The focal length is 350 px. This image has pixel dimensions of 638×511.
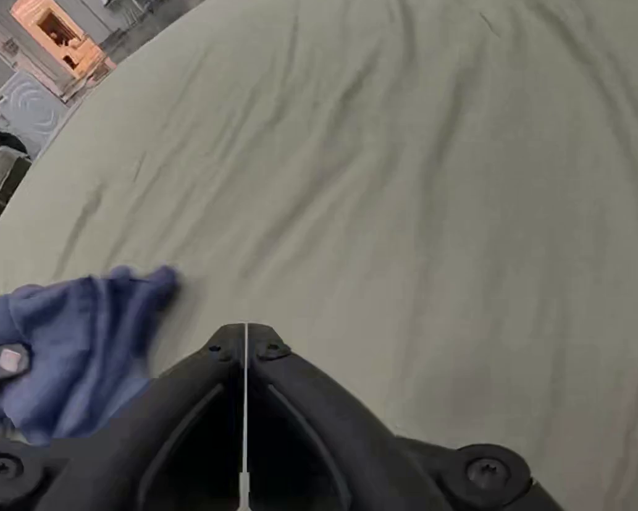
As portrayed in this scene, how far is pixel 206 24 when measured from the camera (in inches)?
24.75

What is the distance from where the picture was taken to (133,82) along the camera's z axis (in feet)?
2.225

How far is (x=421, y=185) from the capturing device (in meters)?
0.202

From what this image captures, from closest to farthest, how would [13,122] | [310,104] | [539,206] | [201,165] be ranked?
[539,206] → [310,104] → [201,165] → [13,122]

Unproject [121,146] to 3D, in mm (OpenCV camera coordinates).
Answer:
(-305, -162, 464)

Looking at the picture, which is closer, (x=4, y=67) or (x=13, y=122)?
(x=13, y=122)

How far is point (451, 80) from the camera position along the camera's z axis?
22.5 centimetres

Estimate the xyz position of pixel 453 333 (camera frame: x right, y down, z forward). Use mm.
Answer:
(64, 39, 160)

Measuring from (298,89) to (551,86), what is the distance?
0.223 metres

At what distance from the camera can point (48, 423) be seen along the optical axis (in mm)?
195

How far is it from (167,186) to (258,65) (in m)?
0.188

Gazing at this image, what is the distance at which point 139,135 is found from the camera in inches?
17.75

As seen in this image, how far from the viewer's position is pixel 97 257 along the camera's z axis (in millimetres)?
327

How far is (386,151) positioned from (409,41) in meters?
0.129

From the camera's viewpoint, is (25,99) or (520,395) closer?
(520,395)

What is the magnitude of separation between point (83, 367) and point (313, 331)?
0.571ft

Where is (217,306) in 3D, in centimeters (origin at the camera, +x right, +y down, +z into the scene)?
(-6.5, 3.5, 22.5)

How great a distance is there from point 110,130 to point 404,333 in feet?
2.115

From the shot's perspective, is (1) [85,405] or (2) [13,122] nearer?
(1) [85,405]

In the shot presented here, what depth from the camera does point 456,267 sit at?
0.173 m

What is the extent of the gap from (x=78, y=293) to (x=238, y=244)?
0.449 ft

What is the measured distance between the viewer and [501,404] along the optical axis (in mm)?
136

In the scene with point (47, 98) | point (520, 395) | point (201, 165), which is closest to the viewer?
point (520, 395)
